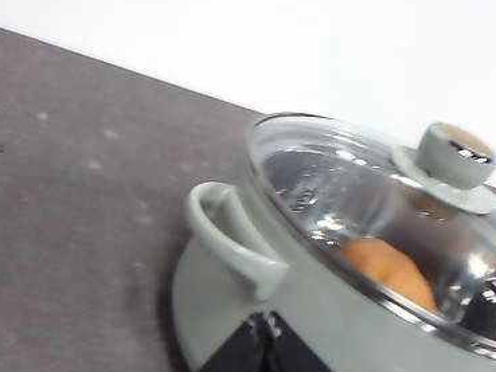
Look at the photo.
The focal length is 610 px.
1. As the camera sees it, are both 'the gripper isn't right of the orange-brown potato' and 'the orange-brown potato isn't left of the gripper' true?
yes
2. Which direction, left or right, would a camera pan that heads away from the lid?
left
